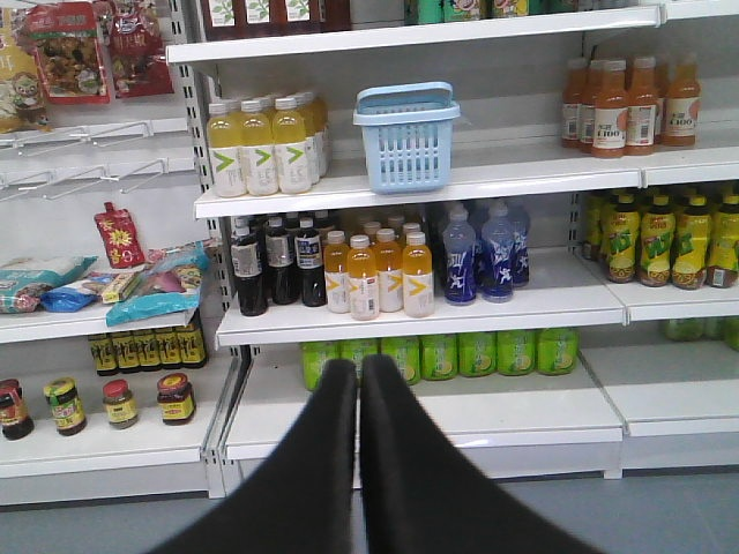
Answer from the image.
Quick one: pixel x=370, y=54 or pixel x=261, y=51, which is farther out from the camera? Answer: pixel x=370, y=54
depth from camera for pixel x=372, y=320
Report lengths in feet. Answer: 4
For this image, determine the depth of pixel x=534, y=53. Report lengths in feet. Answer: 5
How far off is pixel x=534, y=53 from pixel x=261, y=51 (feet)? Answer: 2
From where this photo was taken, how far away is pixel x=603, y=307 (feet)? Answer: 4
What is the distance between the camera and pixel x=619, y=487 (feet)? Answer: 4
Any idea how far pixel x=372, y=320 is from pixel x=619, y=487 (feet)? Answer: 2
